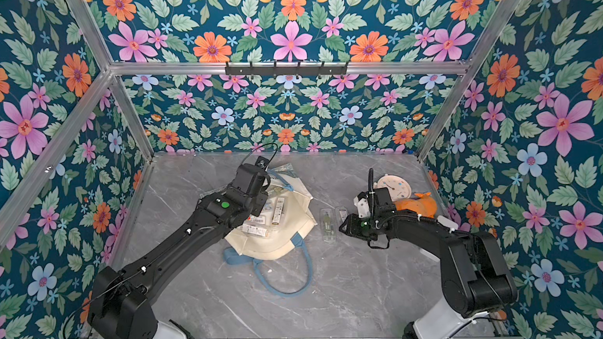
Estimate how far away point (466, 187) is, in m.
1.004
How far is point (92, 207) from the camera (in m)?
0.913
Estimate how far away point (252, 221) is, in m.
0.996
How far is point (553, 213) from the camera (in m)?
0.699
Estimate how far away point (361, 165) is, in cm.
120.2
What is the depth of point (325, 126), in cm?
116.2
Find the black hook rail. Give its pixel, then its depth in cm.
(251, 71), 94.0 cm
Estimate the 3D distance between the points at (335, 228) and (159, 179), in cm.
72.2
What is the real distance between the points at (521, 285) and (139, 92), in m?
1.346
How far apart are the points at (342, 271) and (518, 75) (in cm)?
74.4
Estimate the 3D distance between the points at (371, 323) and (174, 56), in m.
1.019
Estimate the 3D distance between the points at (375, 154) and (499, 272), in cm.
82.4
